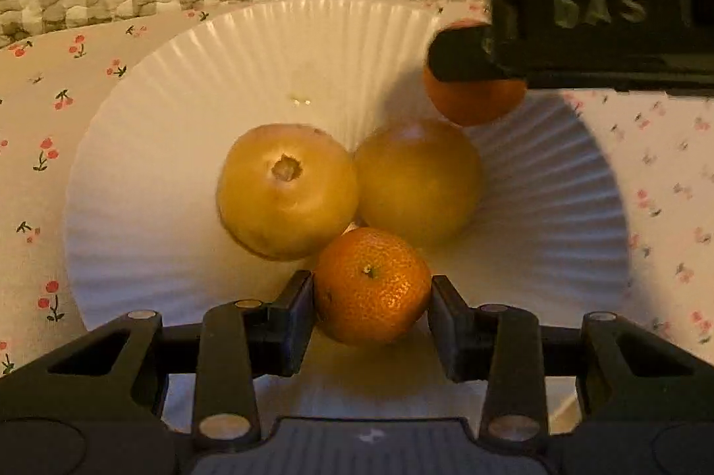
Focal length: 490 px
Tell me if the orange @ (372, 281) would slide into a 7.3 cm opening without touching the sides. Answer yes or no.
yes
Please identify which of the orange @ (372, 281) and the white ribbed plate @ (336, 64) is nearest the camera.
The orange is in front.
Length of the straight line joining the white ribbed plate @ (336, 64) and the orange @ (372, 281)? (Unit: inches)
My estimate is 5.0 in.
